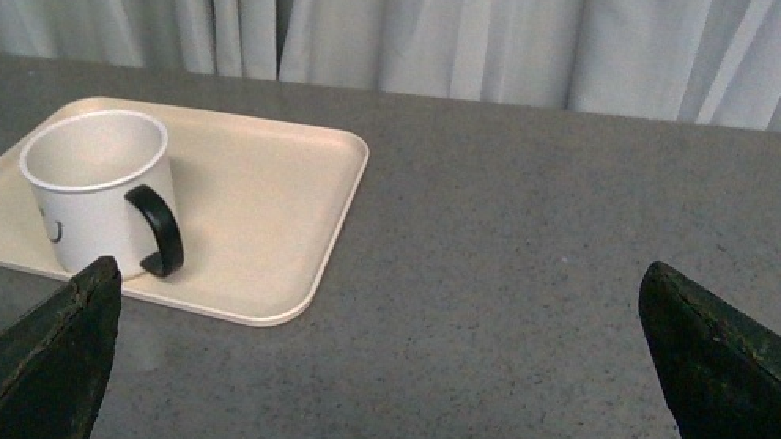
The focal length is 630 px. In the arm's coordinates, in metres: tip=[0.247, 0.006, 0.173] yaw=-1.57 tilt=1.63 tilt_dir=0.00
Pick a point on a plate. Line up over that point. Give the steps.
Plate: at (274, 195)
Spot straight below the gripper: below the image
Gap right in the image ≈ -0.057 m
Gap up in the image ≈ 0.355 m
Image right, in the arm's axes = (cos(yaw), sin(yaw)) = (cos(-1.57), sin(-1.57)) = (0.001, -1.000)
Image up, in the arm's axes = (-sin(yaw), cos(yaw)) = (1.000, 0.001)
Move = gap right · image right + gap up · image up = -0.057 · (0.001, -1.000) + 0.355 · (1.000, 0.001) = (0.355, 0.057) m
Target = tip + move = (0.247, 0.006) + (0.355, 0.057) = (0.602, 0.063) m
Length of the move = √(0.355² + 0.057²) = 0.360 m
Lined up to begin with (within 0.02 m)? 0.360 ≥ 0.02, so no
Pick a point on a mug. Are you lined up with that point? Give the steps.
Mug: at (101, 186)
Spot straight below the gripper: below the image
Gap right in the image ≈ -0.148 m
Gap up in the image ≈ 0.244 m
Image right, in the arm's axes = (cos(yaw), sin(yaw)) = (cos(-1.57), sin(-1.57)) = (0.001, -1.000)
Image up, in the arm's axes = (-sin(yaw), cos(yaw)) = (1.000, 0.001)
Move = gap right · image right + gap up · image up = -0.148 · (0.001, -1.000) + 0.244 · (1.000, 0.001) = (0.244, 0.148) m
Target = tip + move = (0.247, 0.006) + (0.244, 0.148) = (0.491, 0.154) m
Length of the move = √(0.244² + 0.148²) = 0.285 m
Lined up (within 0.02 m)? 0.285 ≥ 0.02, so no
